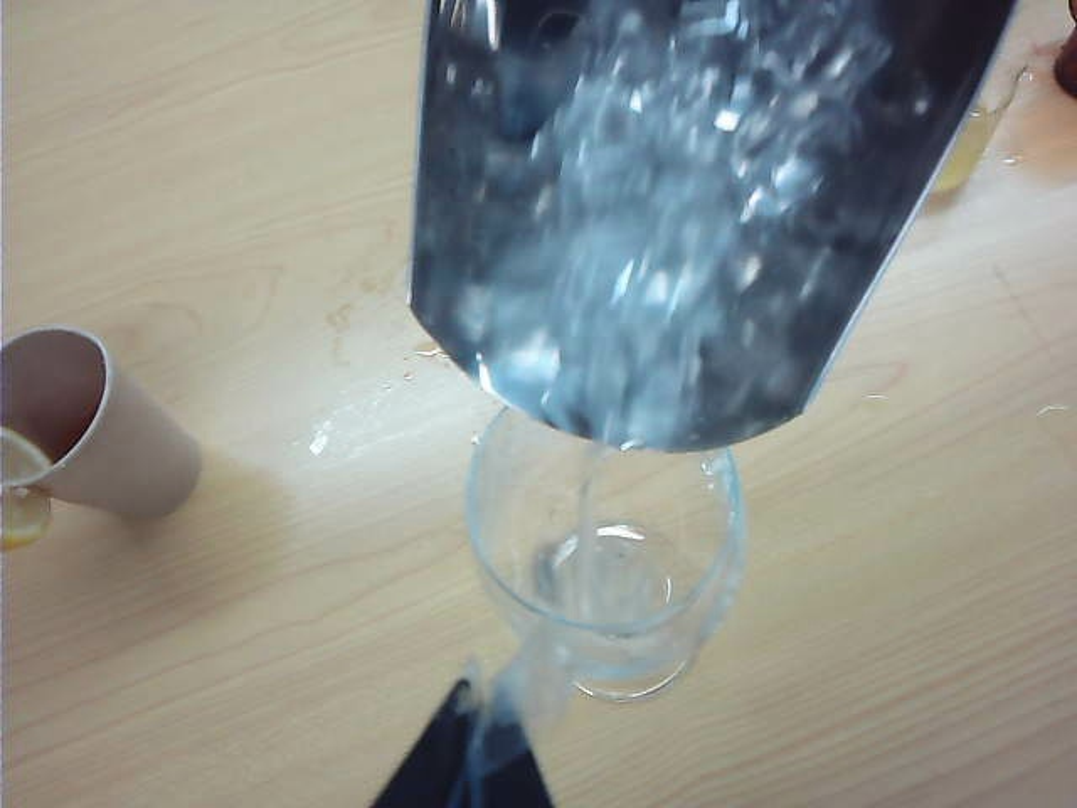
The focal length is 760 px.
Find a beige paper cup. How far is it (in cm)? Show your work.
Location: (125, 462)
Endpoints: (78, 503), (112, 360)
Apparent span = √((112 − 78)² + (503 − 360)²) = 147 px
Physical span ≈ 6.9 cm
Depth = focal length × physical span / apparent span = 760 × 6.9 / 147 = 35.7 cm
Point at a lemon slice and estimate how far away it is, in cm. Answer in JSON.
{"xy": [27, 509], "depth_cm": 32.0}
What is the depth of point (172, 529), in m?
0.40
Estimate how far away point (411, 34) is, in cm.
53.6
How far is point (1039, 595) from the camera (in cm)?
34.1
